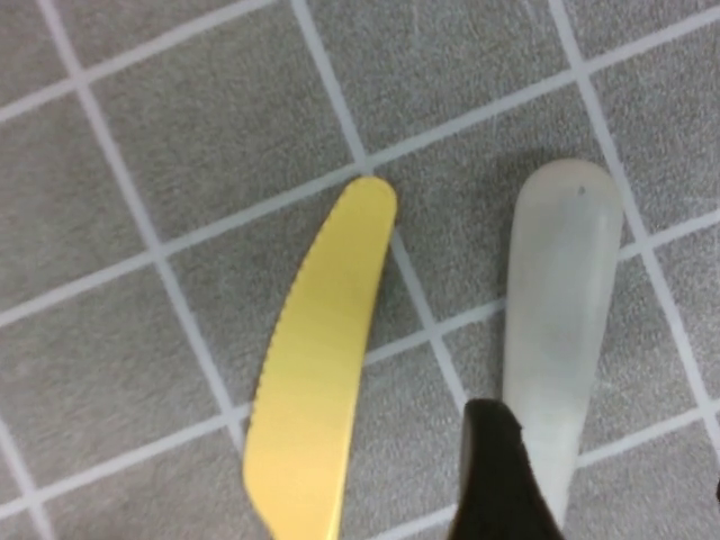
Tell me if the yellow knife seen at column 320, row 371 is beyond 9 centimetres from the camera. yes
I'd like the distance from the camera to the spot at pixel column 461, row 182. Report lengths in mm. 162 millimetres
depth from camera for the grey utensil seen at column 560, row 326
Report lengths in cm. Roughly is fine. 15 centimetres
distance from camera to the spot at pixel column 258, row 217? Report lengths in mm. 165 millimetres
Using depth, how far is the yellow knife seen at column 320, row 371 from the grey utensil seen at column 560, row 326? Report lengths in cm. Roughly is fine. 5 centimetres
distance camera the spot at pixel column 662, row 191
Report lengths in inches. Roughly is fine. 6 inches
